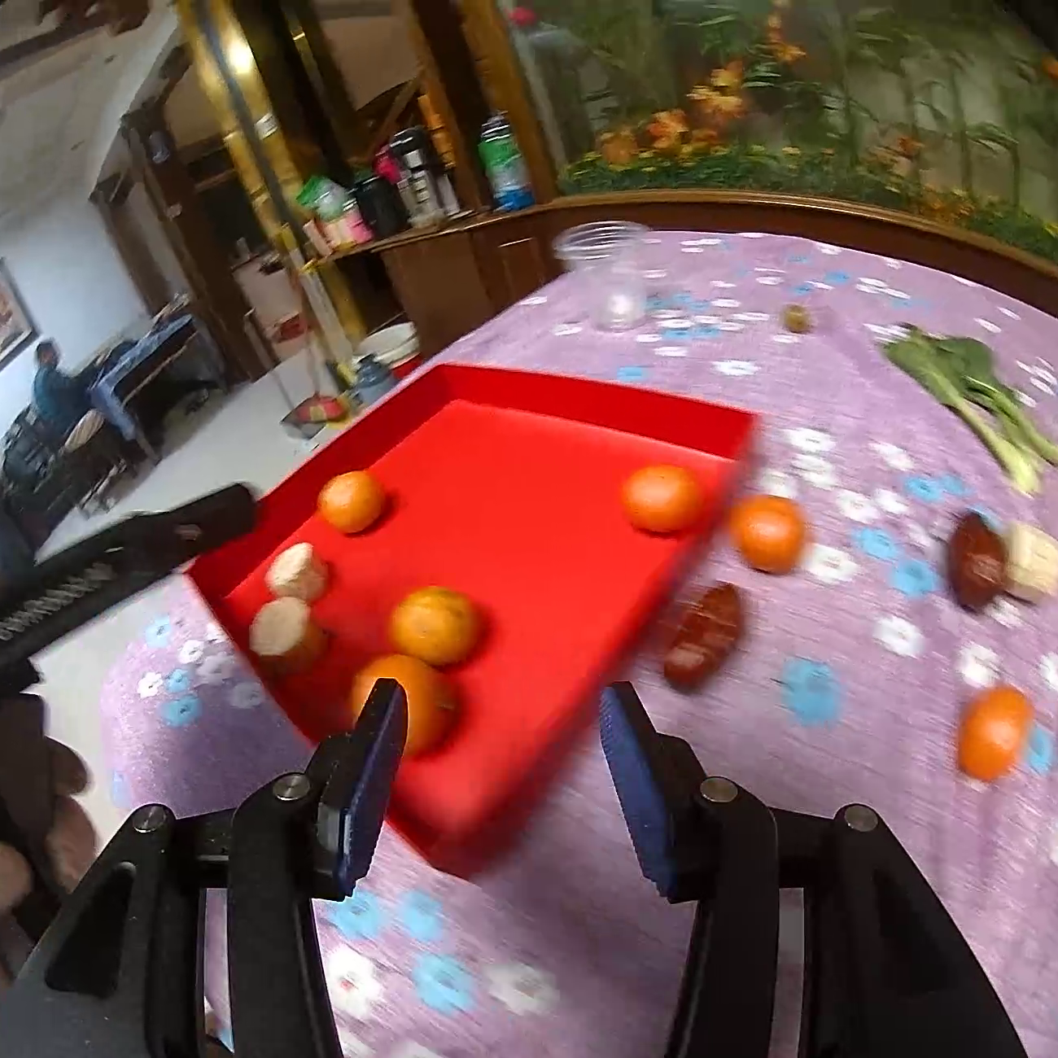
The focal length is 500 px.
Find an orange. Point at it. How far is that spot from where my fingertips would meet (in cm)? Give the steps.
Where the fingertips would meet: at (504, 699), depth ~ 12.9 cm
Orange: at (433, 626), depth ~ 18.6 cm
Ahead = object depth - fingertip depth = 18.6 - 12.9 = 5.7 cm
Right of the fingertips ~ -2.6 cm
Down from the fingertips ~ -1.2 cm
Straight-line distance = sqrt(ahead**2 + right**2 + down**2) = sqrt(5.7**2 + (-2.6)**2 + (-1.2)**2) = 6.4 cm
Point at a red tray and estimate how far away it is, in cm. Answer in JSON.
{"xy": [500, 472], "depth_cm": 28.4}
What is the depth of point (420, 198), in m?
1.419
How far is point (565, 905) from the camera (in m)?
0.128
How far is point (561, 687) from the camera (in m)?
0.183
